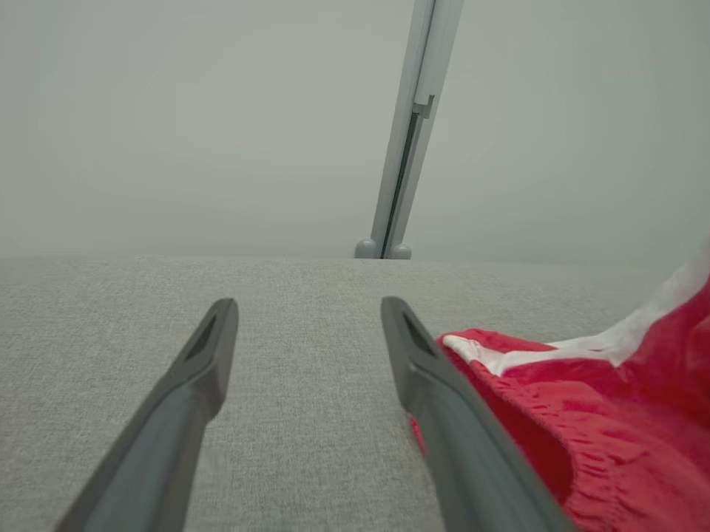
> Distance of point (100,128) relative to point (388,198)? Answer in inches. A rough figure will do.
20 inches.
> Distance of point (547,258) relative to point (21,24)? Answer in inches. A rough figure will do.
39 inches.
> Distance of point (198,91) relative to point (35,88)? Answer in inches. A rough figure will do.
10 inches.
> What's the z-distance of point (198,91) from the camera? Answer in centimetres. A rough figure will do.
55 centimetres.
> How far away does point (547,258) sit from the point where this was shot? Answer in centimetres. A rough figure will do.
81 centimetres.
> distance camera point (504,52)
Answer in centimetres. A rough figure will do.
59 centimetres.
